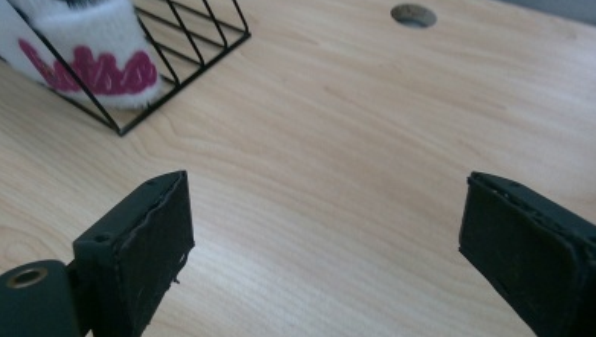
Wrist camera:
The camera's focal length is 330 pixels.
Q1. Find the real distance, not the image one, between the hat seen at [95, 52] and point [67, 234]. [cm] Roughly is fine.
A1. Approximately 12 cm.

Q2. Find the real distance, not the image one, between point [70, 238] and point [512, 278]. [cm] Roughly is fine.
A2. Approximately 23 cm.

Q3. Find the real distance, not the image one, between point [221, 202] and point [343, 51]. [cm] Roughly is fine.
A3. Approximately 19 cm.

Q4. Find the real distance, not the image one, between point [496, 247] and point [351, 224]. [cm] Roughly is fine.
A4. Approximately 13 cm.

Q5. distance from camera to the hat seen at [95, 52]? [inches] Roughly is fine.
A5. Approximately 8 in.

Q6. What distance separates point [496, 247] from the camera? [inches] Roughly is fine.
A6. Approximately 3 in.

